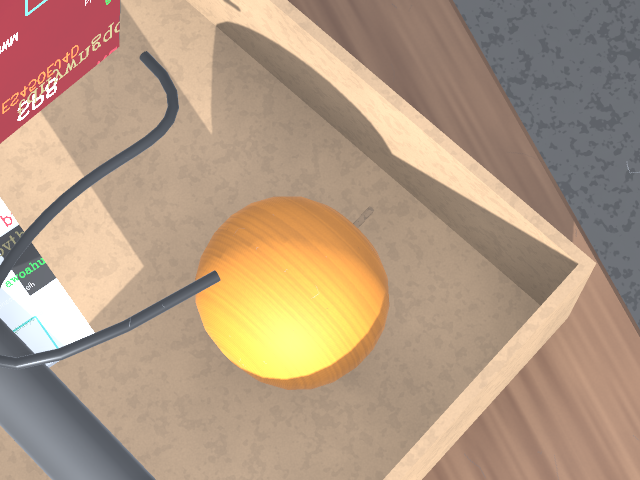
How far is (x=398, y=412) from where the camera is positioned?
2.527ft

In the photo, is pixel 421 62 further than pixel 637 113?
No

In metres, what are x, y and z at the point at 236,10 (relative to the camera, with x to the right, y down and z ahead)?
(-0.031, -0.084, 0.775)

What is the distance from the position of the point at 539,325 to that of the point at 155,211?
0.536 feet

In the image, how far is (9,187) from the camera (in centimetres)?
79.2

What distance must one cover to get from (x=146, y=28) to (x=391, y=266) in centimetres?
13.2

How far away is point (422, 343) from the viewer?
77.8 cm

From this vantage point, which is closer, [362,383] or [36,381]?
[36,381]

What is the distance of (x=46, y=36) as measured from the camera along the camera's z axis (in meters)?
0.705

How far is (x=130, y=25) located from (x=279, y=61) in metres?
0.065

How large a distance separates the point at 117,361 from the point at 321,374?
0.087 meters

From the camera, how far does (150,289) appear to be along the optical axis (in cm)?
78.2

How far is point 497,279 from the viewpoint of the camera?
78.5 centimetres

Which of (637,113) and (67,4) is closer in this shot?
(67,4)

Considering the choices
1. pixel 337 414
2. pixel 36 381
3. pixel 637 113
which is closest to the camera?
pixel 36 381

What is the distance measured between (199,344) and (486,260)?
111 millimetres

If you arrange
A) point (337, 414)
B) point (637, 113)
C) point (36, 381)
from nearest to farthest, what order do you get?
point (36, 381), point (337, 414), point (637, 113)

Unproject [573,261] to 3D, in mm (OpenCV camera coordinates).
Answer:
(85, 7, 714)

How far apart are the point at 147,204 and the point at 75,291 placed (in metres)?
0.042

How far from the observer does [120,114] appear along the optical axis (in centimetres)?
80.1

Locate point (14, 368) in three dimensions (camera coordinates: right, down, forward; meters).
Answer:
(-0.100, 0.042, 0.692)

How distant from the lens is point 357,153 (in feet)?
2.617

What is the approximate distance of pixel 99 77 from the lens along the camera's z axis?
0.805 meters
